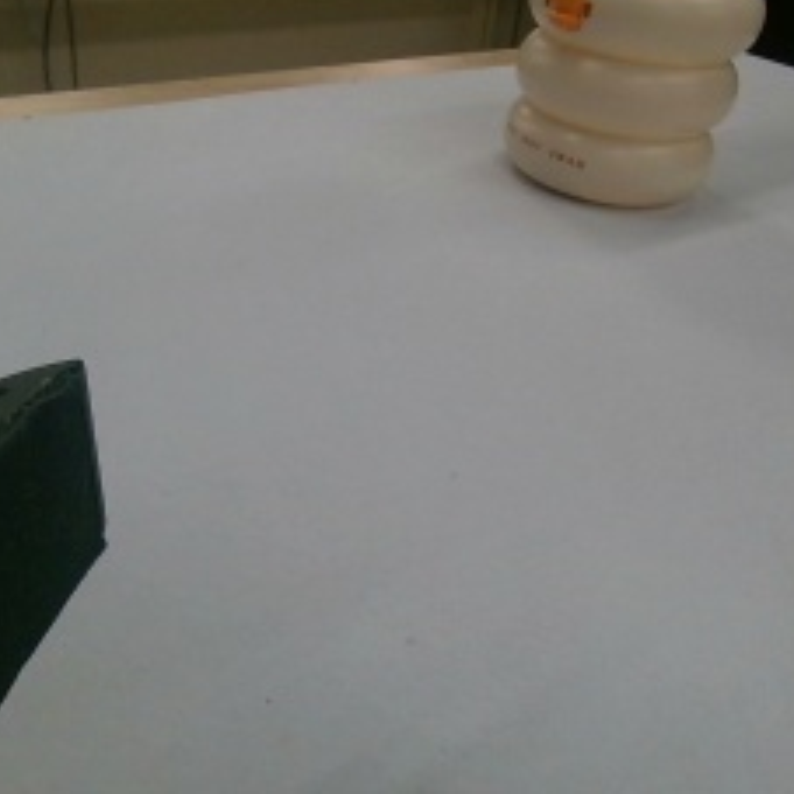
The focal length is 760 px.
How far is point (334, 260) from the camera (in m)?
0.29
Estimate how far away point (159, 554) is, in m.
0.17
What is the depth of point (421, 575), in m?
0.18
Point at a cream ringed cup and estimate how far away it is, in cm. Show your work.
Pixel: (631, 89)
Edge pixels: (521, 60), (731, 96)
Span in pixels = sqrt((731 - 521)^2 + (96 - 60)^2) = 213 px
True span ≈ 9.4 cm
Depth = focal length * true span / span in pixels = 760 * 9.4 / 213 = 33.5 cm
